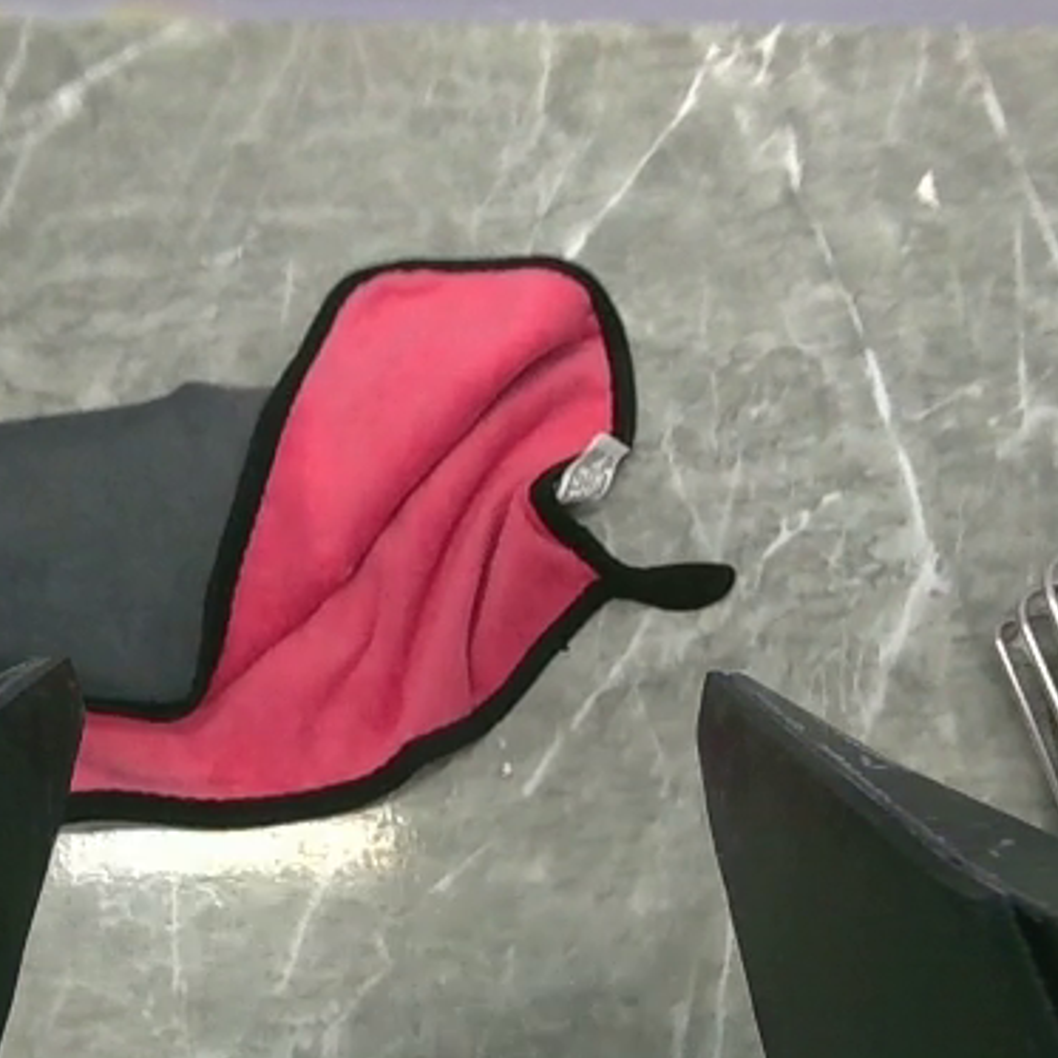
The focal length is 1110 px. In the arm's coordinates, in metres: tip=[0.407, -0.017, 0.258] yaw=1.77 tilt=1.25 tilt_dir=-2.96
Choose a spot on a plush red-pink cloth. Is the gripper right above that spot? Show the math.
Plush red-pink cloth: pixel (418, 568)
Going straight down, the gripper lands at: (373, 867)
Error right in the picture ~ 0.012 m
Error up in the picture ~ 0.102 m
Picture right, in the arm's axes = (cos(yaw), sin(yaw)) = (cos(1.77), sin(1.77)) = (-0.198, 0.980)
Picture up, in the arm's axes = (-sin(yaw), cos(yaw)) = (-0.980, -0.198)
Move = error right * picture right + error up * picture up = 0.012 * (-0.198, 0.980) + 0.102 * (-0.980, -0.198) = (-0.102, -0.008) m
New position = tip + move = (0.407, -0.017) + (-0.102, -0.008) = (0.305, -0.025) m
Length of the move = sqrt((-0.102)**2 + (-0.008)**2) = 0.102 m
Lined up (within 0.02 m)? 0.102 >= 0.02, so no
